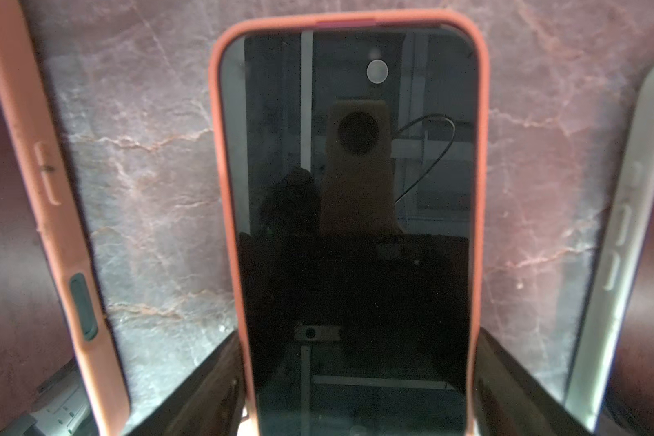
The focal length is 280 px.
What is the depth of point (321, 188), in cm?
7.9
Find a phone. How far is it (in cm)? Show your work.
Location: (349, 99)
Opposite edges: (225, 225), (483, 223)
Size in pixels = √((483 - 225)² + (225 - 223)²) = 258 px
True size ≈ 7.5 cm
Depth = focal length · true size / size in pixels = 280 · 7.5 / 258 = 8.1 cm
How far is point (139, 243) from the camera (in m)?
0.092
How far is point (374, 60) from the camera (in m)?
0.073
